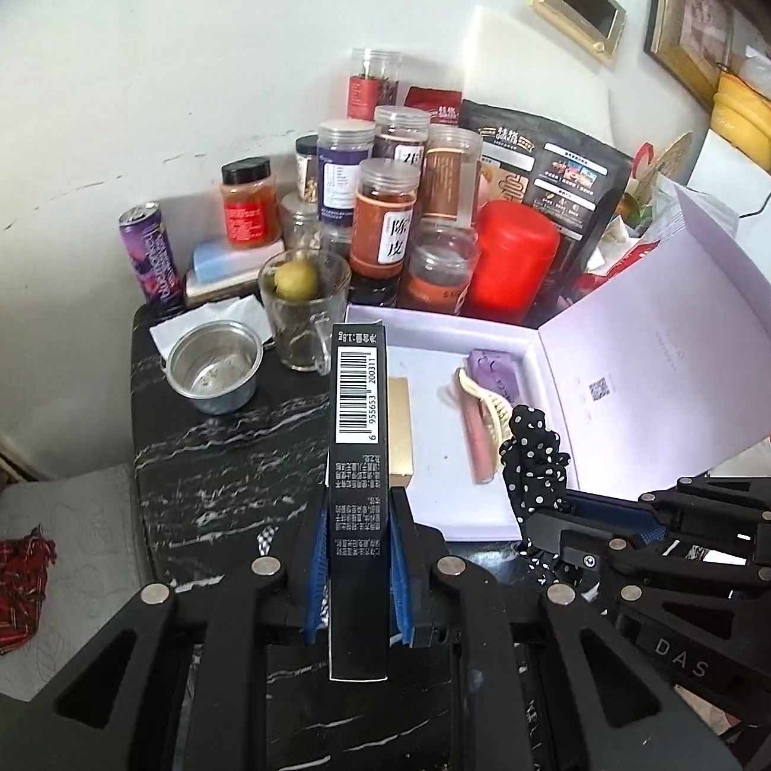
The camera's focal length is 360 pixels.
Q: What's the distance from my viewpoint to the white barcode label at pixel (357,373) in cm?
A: I'd estimate 11.4 centimeters.
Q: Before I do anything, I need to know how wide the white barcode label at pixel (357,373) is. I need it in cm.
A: Probably around 1.2 centimeters.
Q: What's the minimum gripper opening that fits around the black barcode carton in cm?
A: 1.7 centimeters wide.
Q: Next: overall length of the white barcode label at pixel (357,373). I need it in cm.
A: Somewhere around 3.1 centimeters.
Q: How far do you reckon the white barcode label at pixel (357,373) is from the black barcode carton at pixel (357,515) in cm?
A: Around 4.4 centimeters.
